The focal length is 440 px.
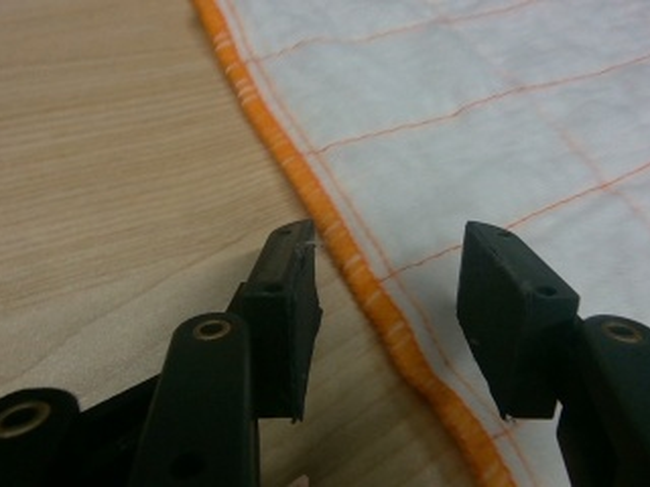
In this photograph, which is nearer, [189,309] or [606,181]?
[189,309]

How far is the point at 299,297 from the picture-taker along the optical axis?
78mm

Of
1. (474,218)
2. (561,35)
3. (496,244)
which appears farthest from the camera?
(561,35)

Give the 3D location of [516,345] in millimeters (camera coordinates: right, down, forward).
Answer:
(31, 17, 70)

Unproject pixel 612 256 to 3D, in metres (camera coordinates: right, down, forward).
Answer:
(0.086, 0.004, 0.127)

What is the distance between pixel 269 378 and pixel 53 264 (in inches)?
2.80

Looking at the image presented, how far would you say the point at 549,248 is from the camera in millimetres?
127

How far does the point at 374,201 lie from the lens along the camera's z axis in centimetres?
13.0

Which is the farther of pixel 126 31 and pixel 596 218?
pixel 126 31

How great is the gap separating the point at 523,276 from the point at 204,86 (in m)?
0.120

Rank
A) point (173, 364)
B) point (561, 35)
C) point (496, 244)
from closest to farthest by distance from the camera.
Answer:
point (173, 364)
point (496, 244)
point (561, 35)

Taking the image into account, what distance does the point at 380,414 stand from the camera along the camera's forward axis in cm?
10.0

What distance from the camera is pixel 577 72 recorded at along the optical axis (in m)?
0.172

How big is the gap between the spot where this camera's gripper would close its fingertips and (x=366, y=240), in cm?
1.4

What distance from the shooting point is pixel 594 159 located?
14.7 cm

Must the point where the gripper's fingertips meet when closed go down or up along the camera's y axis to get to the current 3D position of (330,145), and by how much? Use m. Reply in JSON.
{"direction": "up", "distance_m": 0.039}

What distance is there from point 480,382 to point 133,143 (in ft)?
0.385

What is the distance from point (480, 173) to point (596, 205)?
1.53 inches

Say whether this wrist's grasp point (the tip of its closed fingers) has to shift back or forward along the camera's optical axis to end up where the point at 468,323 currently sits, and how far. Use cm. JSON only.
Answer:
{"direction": "back", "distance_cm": 2.2}

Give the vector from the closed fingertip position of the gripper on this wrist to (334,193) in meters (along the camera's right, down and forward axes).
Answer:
(-0.013, -0.022, 0.017)

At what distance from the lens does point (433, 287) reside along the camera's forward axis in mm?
117

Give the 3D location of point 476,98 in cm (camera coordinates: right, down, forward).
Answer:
(5.5, -5.3, 15.8)

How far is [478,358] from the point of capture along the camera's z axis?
0.083 meters

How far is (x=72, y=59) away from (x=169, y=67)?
3.1 cm

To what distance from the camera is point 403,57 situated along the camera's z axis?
16.5cm

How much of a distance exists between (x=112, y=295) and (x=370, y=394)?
66 millimetres

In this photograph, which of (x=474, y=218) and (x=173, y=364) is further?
(x=474, y=218)
